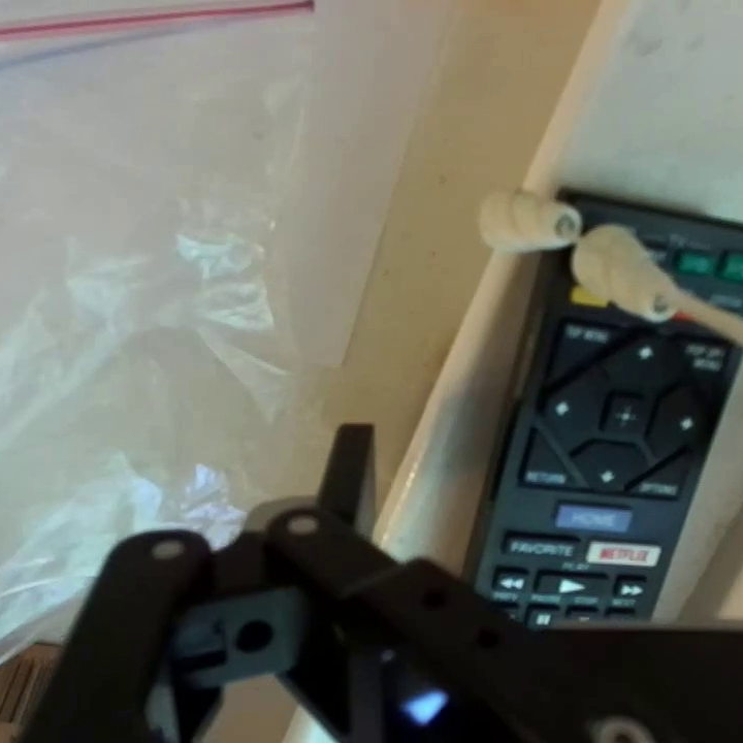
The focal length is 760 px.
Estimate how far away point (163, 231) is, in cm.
20.6
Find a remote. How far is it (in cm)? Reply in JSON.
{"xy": [623, 385], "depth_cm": 14.9}
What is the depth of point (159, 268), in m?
0.209
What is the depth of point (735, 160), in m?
0.156
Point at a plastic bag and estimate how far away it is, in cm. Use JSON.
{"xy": [23, 409], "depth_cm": 21.2}
